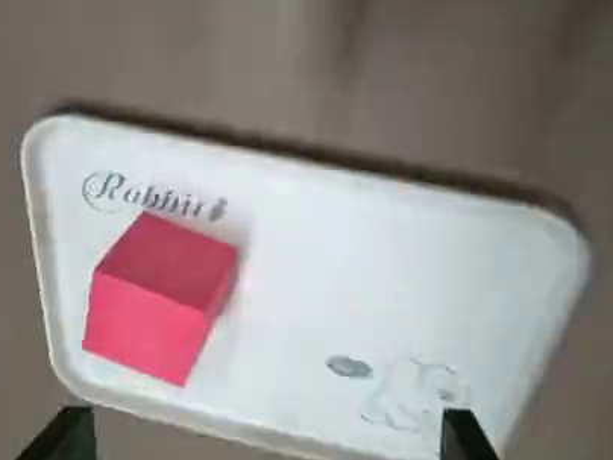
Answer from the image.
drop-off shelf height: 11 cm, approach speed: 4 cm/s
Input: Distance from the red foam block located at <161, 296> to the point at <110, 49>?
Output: 12.6 cm
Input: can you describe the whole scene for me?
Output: a white tray with rounded corners lies on a plain brownish-grey surface, with a pinkish-red block toward its left side. the tray has the word rabbit printed near the top left and a faint line drawing toward the lower right. two dark gripper tips poke in at the bottom of the view.
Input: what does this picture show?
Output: a pinkish-red block sits on a white tray with rounded corners, seen from above with dark gripper tips at the bottom edge.
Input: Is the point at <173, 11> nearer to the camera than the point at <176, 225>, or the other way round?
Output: the point at <173, 11>
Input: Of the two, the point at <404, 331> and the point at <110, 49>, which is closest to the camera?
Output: the point at <110, 49>
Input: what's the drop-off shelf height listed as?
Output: the drop-off shelf height is listed as 11 cm.
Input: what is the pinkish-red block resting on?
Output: the white tray
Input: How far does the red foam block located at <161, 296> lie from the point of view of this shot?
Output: 29.1 cm
